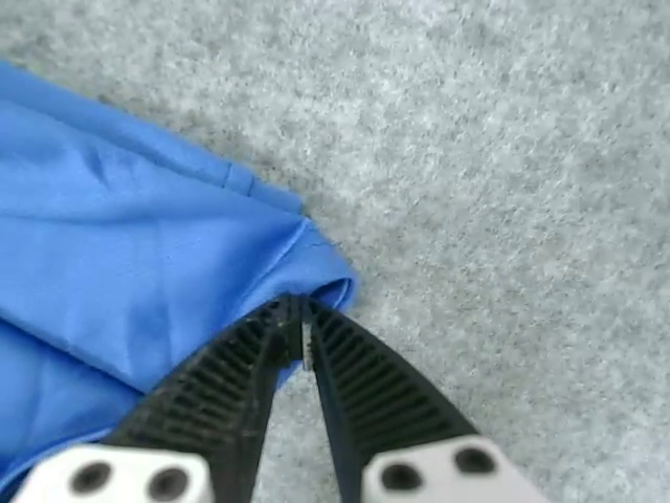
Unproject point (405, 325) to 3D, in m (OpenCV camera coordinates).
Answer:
(0.026, 0.027, 0.162)

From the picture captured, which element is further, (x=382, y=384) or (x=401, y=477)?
(x=382, y=384)

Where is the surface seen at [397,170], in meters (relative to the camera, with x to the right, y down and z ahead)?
(0.021, -0.023, 0.146)

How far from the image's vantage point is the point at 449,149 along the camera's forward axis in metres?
0.145

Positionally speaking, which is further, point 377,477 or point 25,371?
point 25,371

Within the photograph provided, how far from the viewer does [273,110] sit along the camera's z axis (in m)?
0.138

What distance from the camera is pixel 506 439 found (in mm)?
178

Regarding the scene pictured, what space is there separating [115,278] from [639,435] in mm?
195

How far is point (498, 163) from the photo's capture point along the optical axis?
148mm

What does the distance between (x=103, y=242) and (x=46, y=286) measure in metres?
0.019

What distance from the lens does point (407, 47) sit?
0.136 metres

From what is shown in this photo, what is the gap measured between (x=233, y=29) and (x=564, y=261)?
0.414 feet

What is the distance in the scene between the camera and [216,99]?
5.39 inches

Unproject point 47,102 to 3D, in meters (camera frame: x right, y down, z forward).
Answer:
(-0.073, -0.037, 0.123)

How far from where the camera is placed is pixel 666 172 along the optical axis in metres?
0.152

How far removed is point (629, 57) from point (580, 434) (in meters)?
0.133

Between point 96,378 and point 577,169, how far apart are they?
6.26 inches

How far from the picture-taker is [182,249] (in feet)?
0.437

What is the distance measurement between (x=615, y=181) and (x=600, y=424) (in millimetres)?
92

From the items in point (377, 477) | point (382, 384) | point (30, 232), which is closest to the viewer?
point (377, 477)

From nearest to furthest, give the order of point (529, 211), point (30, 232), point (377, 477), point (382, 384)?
point (377, 477), point (382, 384), point (30, 232), point (529, 211)

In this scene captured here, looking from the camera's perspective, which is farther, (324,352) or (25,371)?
(25,371)

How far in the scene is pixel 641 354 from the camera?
172mm
